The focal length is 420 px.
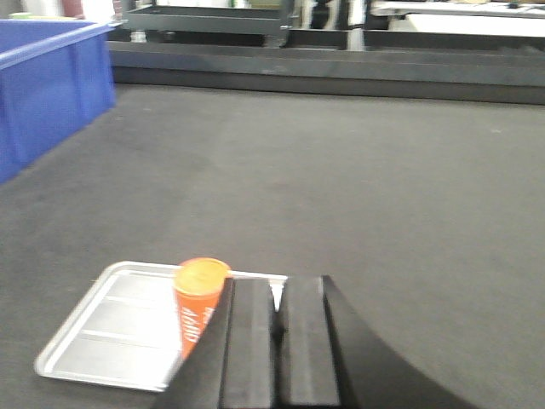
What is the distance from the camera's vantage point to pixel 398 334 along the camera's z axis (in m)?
0.386

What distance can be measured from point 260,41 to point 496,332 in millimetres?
1494

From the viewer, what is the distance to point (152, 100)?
93.7 centimetres

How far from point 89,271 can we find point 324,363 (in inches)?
17.06

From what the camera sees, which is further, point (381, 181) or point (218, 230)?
point (381, 181)

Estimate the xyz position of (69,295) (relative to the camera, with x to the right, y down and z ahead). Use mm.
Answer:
(-202, 105, 425)

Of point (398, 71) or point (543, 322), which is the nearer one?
point (543, 322)

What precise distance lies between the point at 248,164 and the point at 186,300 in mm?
380

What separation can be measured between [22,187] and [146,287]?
306mm

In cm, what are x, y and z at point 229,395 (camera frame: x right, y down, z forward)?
(-0.7, 3.4, 7.0)

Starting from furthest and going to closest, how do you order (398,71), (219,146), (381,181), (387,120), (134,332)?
(398,71) > (387,120) > (219,146) > (381,181) > (134,332)

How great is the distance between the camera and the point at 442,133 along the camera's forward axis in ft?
2.582

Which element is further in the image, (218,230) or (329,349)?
(218,230)

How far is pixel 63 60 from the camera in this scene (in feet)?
2.348

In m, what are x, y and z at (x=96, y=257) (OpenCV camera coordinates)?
(-0.197, 0.076, 0.476)

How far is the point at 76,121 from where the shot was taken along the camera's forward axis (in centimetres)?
77.7

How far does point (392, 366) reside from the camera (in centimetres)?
7.3

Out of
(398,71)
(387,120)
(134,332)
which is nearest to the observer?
(134,332)

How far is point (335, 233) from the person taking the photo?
51.8 cm

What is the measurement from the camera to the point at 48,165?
2.184ft

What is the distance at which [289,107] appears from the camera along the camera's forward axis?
2.969 ft

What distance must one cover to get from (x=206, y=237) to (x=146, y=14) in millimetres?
1411

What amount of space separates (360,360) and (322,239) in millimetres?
439
